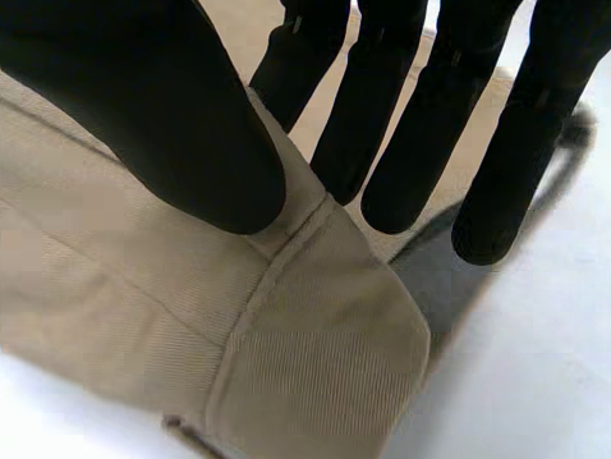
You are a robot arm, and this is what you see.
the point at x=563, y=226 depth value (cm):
29
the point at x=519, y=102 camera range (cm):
12
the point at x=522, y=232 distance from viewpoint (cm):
28
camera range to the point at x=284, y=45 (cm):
13
